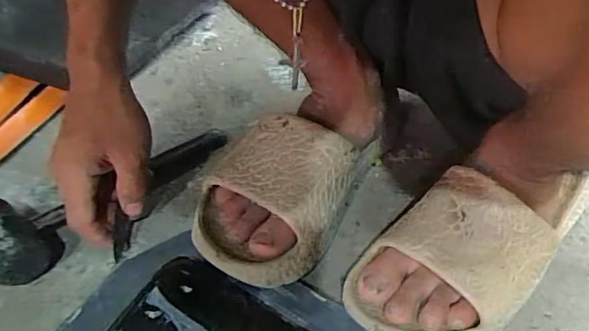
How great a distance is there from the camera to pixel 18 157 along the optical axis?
56.0 cm

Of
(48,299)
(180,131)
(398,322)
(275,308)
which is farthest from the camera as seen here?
(180,131)

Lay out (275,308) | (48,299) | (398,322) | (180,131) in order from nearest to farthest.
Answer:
(398,322), (275,308), (48,299), (180,131)

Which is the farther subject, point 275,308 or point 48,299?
point 48,299

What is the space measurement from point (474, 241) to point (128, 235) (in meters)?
0.30

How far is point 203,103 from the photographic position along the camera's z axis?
0.62 metres

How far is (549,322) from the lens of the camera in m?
0.38

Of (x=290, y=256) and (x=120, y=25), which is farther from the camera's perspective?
(x=120, y=25)

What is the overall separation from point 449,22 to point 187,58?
17.05 inches

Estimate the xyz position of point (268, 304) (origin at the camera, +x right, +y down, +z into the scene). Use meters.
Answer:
(-0.020, 0.111, 0.388)

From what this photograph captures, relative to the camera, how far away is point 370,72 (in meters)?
0.45

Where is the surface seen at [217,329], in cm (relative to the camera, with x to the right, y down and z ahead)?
(-5.5, 12.0, 35.9)

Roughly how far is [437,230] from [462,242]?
0.071 feet

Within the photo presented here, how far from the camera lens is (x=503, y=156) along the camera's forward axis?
373 millimetres

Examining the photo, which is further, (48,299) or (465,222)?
(48,299)

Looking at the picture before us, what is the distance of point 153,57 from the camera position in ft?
2.26

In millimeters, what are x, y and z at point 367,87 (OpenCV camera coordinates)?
(69, -72, 444)

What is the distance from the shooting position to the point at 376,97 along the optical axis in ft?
1.51

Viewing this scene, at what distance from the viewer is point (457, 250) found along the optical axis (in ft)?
1.16

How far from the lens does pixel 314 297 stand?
40.1cm

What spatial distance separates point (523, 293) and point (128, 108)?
0.35 m

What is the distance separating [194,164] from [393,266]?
257 mm

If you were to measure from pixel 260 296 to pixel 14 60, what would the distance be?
478 millimetres
